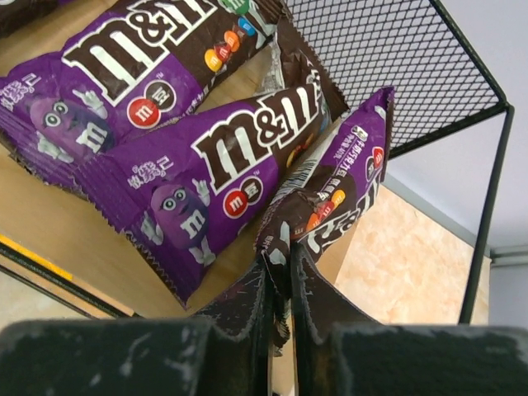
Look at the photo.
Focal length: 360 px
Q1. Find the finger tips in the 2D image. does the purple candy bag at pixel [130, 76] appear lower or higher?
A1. Higher.

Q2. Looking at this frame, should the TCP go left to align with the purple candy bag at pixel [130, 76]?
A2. Yes

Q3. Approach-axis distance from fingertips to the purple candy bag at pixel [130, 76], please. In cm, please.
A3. Approx. 3.7 centimetres.

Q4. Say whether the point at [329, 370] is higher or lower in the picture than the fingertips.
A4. Lower.

